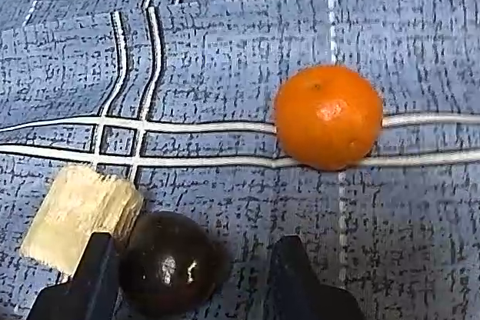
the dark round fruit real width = 2.7 cm
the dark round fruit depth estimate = 11.6 cm
